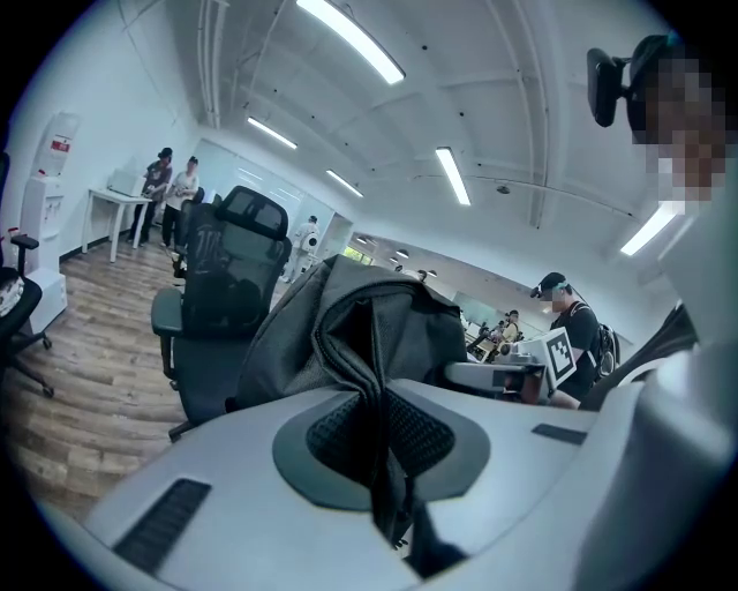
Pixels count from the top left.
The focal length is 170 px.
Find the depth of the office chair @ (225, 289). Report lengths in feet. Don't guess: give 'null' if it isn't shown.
2.3 ft
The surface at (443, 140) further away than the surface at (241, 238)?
Yes
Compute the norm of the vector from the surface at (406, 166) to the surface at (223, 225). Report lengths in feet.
14.7 ft
